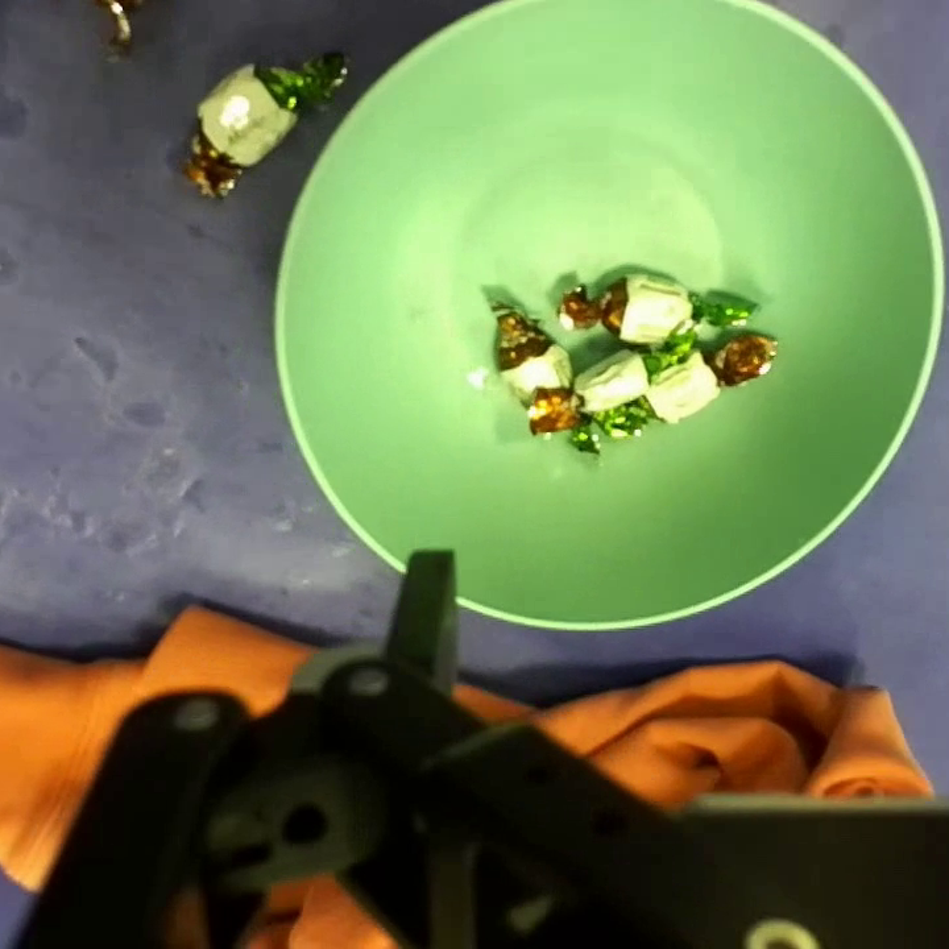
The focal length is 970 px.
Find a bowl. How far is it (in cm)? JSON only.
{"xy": [604, 218], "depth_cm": 29.5}
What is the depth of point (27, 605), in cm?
34.0
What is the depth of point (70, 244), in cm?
28.7
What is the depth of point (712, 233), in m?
0.300
